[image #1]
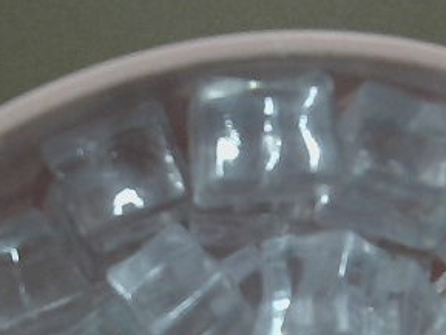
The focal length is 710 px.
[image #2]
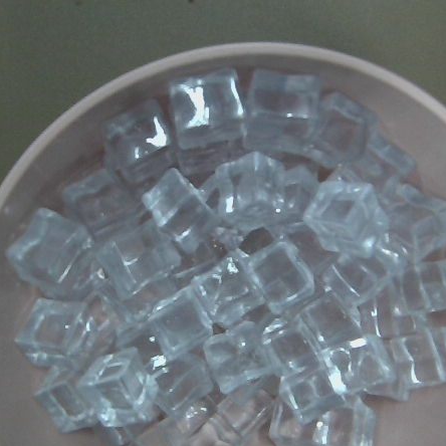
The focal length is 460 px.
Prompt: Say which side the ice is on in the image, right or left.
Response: right

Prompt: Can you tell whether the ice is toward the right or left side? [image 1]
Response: left

